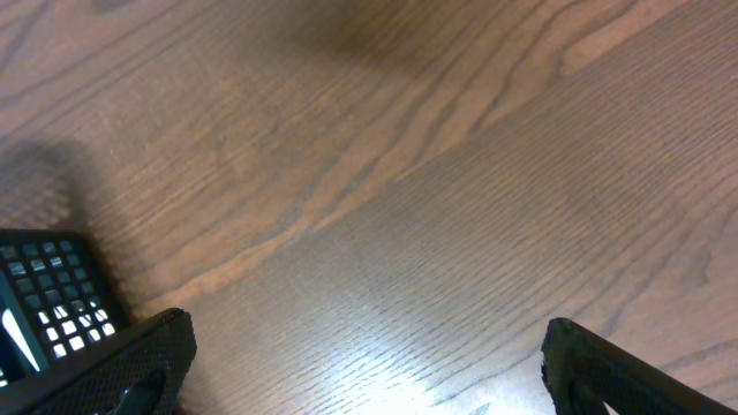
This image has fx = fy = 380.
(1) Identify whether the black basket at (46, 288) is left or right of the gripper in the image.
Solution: Left.
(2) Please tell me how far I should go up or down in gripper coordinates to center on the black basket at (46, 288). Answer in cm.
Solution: 8.6 cm down.
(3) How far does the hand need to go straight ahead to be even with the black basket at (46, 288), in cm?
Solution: Approx. 13.4 cm.
